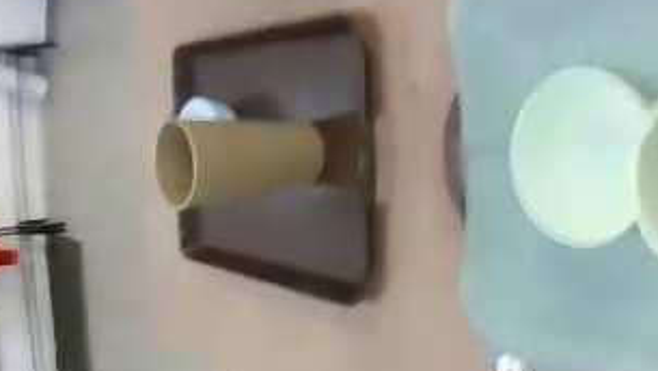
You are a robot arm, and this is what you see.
**I need the width of the tan tumbler. Give it in centimeters. A rough figure will do.**
7

**length the tan tumbler please
Give it in centimeters. A rough figure will do.**
17

**What's the depth of the tan tumbler in this frame (centimeters)? A rough figure will do.**
71

